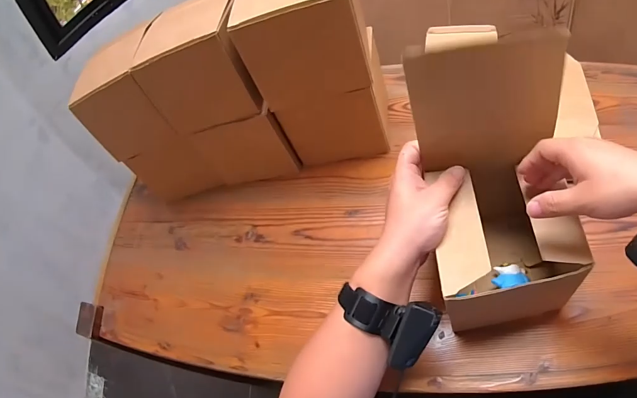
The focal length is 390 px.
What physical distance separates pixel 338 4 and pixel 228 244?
41.7cm

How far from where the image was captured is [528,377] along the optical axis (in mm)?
384

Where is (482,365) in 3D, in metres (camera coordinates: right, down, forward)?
(0.192, 0.211, 0.418)

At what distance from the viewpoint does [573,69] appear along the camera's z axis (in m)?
0.527

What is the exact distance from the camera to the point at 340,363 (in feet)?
1.126

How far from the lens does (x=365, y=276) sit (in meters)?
0.362

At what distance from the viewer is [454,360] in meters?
0.438

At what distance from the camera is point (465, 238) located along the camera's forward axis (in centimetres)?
35.5

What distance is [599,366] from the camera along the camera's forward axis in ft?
1.148

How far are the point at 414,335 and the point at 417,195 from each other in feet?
0.436

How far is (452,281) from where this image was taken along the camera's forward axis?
0.339 meters

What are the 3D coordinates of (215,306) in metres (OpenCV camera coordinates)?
(-0.174, 0.165, 0.590)

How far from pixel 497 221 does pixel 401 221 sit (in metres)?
0.190

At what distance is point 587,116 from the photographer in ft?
1.571

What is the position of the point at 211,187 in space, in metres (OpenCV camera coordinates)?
(-0.206, -0.021, 0.717)

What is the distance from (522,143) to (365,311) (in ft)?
0.790
